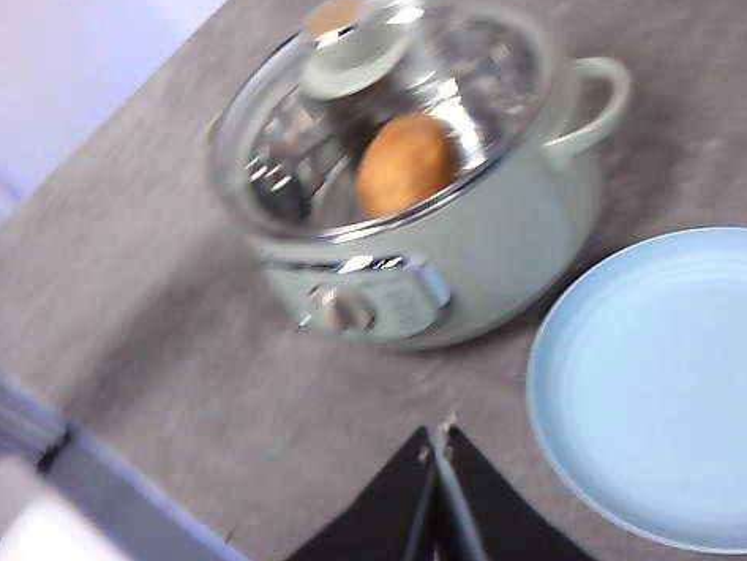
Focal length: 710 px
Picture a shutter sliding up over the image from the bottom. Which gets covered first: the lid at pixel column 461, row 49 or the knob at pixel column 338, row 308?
The knob

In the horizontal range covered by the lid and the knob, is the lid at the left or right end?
Right

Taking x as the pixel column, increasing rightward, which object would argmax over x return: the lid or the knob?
The lid

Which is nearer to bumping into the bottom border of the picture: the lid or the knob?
The knob

